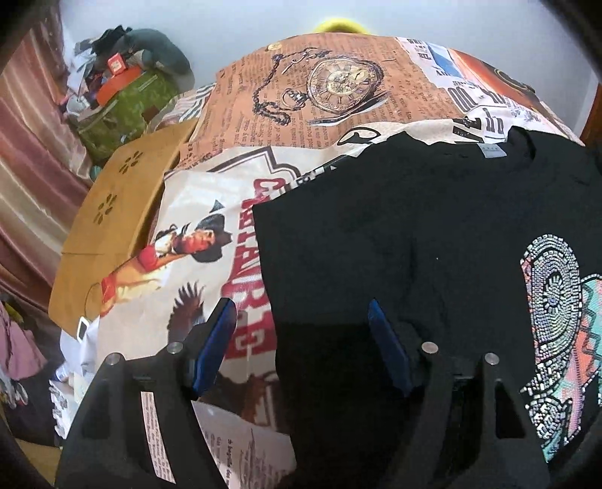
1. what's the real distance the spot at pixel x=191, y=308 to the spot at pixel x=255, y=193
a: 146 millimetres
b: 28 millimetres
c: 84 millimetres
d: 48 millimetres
a
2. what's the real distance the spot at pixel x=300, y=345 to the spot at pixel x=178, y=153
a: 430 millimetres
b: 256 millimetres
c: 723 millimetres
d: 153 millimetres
a
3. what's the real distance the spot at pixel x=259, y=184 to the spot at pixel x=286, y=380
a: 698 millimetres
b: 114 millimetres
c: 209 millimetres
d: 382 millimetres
c
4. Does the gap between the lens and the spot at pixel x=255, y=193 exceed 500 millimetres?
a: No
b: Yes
a
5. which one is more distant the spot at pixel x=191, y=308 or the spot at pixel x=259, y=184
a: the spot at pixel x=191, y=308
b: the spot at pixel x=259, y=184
b
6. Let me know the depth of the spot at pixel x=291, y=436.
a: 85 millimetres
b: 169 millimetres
a
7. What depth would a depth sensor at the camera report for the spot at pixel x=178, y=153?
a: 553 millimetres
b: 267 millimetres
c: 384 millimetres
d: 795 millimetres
c
